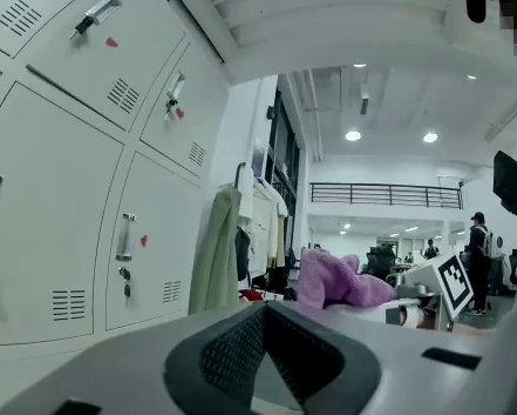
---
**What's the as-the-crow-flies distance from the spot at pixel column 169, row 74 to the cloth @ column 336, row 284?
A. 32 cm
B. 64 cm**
B. 64 cm

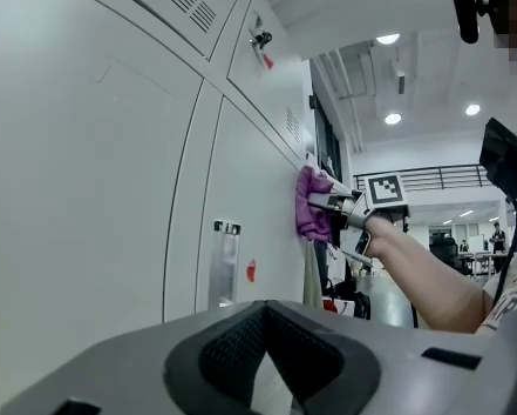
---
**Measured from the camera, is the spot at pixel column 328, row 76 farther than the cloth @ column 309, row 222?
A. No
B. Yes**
B. Yes

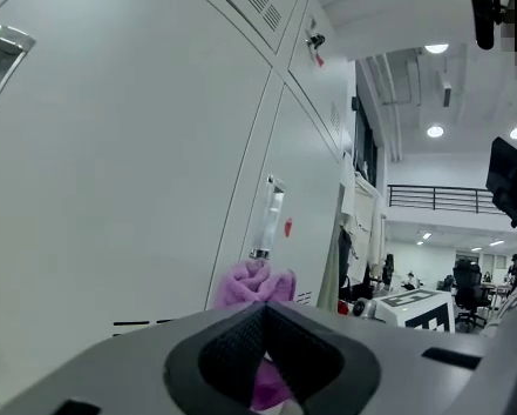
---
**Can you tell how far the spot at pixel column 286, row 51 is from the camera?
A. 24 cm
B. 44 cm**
A. 24 cm

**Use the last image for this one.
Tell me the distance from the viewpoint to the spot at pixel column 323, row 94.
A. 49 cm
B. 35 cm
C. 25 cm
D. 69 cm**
B. 35 cm

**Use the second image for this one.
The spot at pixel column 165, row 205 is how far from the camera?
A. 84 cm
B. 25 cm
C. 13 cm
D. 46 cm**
C. 13 cm

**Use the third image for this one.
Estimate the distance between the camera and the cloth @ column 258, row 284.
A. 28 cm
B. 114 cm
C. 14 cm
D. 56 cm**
C. 14 cm

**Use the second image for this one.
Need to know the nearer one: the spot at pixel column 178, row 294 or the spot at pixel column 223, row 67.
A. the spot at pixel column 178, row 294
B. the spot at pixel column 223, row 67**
A. the spot at pixel column 178, row 294

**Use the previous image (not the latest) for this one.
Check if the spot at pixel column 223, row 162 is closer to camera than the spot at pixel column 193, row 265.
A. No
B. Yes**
A. No

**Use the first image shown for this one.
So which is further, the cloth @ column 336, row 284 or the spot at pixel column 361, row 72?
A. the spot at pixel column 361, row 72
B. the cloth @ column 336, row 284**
A. the spot at pixel column 361, row 72

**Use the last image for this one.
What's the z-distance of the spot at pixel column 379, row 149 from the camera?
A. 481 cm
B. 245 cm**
A. 481 cm

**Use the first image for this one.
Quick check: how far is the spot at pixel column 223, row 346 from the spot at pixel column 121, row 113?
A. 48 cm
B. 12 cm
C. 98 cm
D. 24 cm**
A. 48 cm

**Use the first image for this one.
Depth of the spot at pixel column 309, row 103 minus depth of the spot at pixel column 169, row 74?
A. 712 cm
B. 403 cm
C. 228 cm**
B. 403 cm

